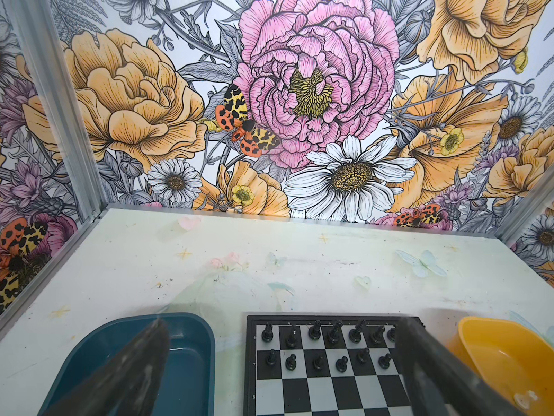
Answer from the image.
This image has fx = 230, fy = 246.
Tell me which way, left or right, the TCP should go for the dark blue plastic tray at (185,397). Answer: Left for the dark blue plastic tray at (185,397).
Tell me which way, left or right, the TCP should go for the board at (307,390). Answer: Right for the board at (307,390).
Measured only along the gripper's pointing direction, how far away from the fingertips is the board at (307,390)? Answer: The board at (307,390): 11.4 cm.
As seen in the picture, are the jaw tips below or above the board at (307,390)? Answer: In the picture, the jaw tips are above the board at (307,390).
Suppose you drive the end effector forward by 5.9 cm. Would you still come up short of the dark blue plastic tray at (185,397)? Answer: yes
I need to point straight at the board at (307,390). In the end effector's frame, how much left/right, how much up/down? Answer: The sideways and vertical offset from the gripper's axis to the board at (307,390) is 3.4 cm right and 27.1 cm down.
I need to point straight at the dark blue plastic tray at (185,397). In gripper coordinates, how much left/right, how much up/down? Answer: The gripper should go 12.7 cm left and 26.5 cm down.
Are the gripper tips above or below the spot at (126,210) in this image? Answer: In the image, the gripper tips are below the spot at (126,210).
